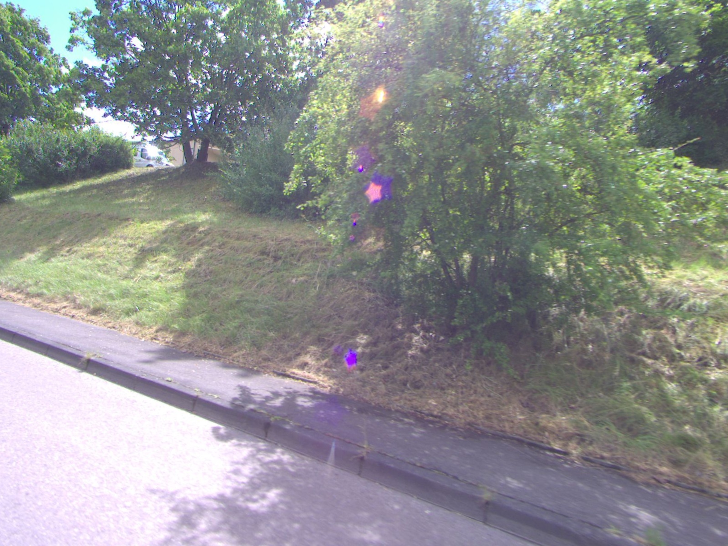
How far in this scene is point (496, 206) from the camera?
563 cm

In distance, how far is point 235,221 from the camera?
12.6m

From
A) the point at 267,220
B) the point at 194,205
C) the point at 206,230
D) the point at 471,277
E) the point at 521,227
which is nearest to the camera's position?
the point at 521,227

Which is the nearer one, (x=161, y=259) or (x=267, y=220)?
(x=161, y=259)

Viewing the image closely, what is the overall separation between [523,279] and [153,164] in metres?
29.9

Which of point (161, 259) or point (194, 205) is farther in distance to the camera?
point (194, 205)

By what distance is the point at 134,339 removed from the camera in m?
7.31

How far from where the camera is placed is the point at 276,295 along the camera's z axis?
8.30 metres

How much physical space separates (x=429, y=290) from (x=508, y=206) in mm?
1629

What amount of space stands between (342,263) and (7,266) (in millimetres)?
9616

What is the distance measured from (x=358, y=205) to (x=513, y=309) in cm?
277

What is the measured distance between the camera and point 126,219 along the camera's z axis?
44.3 ft

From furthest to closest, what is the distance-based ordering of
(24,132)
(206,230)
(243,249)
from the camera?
(24,132) > (206,230) > (243,249)

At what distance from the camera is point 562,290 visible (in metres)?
6.13

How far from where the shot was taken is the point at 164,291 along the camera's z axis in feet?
29.5

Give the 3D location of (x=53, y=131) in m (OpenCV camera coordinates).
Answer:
(-15.15, -6.66, 21.45)

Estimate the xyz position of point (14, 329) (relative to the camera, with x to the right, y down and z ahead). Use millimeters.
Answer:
(-5444, 849, 6747)

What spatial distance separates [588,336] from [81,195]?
70.4 feet

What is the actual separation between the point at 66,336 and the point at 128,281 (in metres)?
2.97

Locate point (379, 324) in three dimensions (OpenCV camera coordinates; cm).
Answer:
(24, 79, 706)

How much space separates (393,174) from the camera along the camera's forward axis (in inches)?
194

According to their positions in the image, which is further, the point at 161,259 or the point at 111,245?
the point at 111,245

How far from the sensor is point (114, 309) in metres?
8.52
